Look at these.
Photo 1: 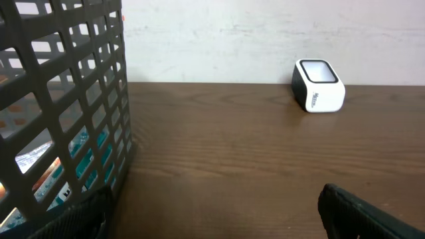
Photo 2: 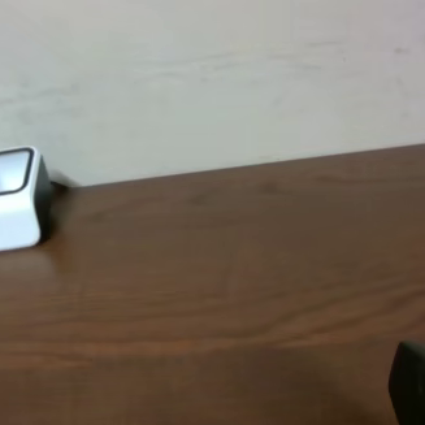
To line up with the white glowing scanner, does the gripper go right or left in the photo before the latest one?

right

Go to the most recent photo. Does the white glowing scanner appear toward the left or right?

left

